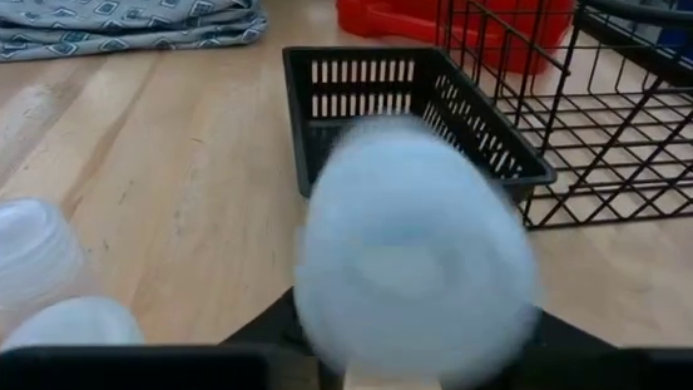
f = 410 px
Input: Could you check if point column 241, row 15 is closer to the camera than 80 cm?
Output: yes
Input: Estimate how far point column 628, row 275 lies from point column 250, row 122 in the physical scene. (Unit: cm) Leave out the unit.
Output: 25.5
Input: Can you tell how far point column 122, row 4 is from the camera? (Unit: cm) Leave out the unit.
Output: 39.8
Input: Compute the depth of point column 214, row 123 in camera coordinates. (Unit: cm) Leave out the unit.
Output: 30.1
Input: Is point column 250, row 122 nearer to the point the photo was taken from than point column 628, row 275?
Output: no
